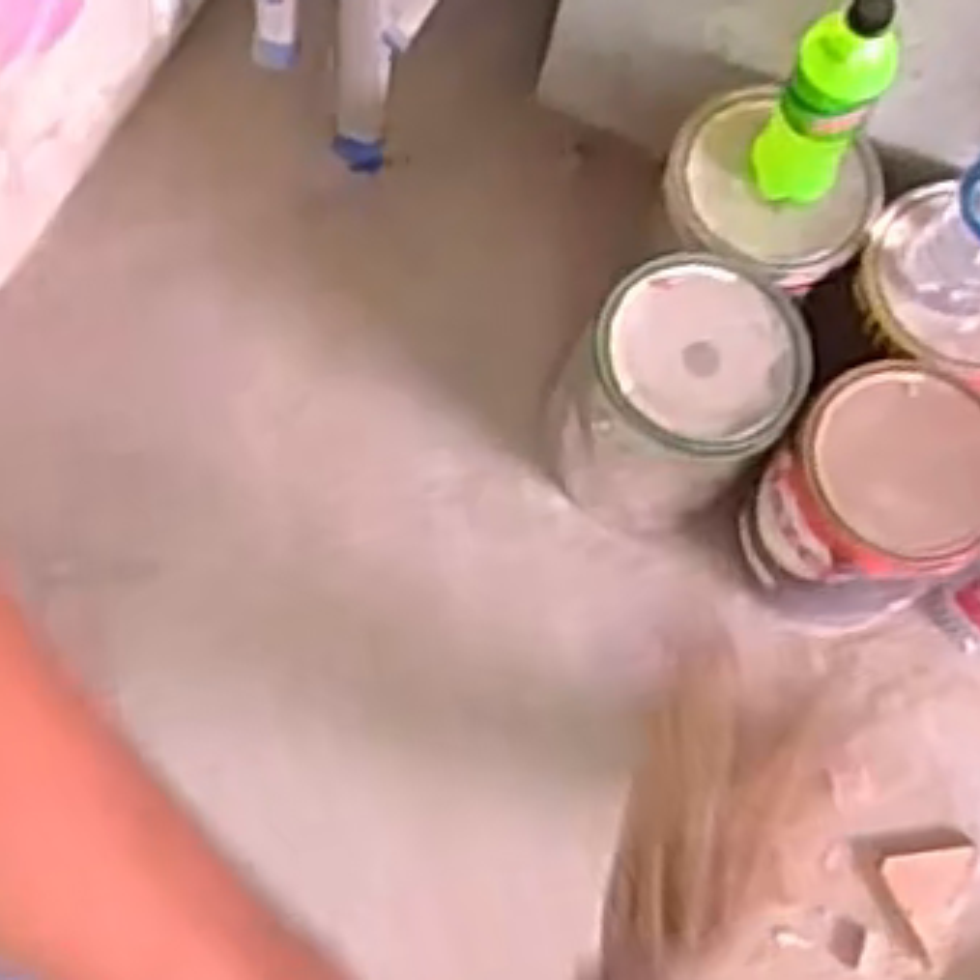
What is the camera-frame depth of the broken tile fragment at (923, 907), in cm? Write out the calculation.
Edges: (934, 848), (934, 959)
Actual size across the line of sight: about 8.8 cm
Size in the image = 959 - 848 = 111 px
Focal length: about 1700 px
Distance = focal length * actual size / size in the image = 1700 * 8.8 / 111 = 134.8 cm
